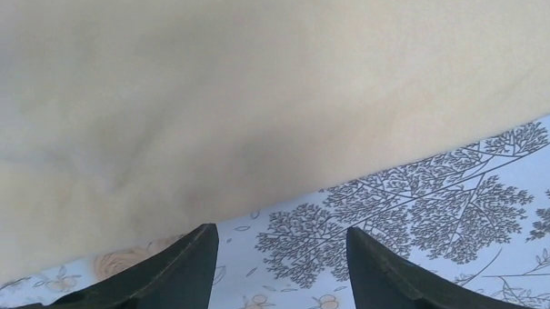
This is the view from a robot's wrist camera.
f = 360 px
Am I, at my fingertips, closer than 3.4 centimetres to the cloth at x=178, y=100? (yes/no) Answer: no
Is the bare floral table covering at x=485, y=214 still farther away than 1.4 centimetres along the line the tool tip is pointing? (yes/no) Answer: yes
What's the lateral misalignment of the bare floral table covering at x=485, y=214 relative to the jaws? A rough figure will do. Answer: right 11 centimetres
